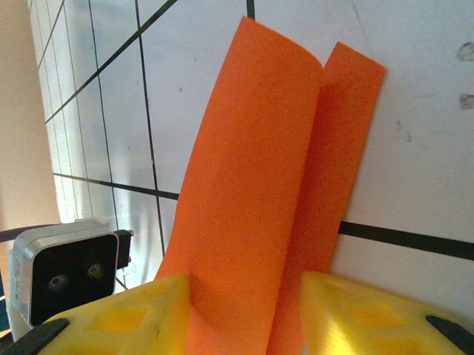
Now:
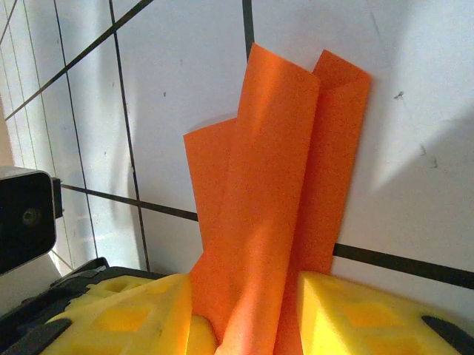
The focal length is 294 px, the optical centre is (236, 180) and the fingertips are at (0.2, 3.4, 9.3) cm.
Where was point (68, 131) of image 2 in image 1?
[98, 129]
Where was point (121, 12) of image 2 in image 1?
[145, 17]
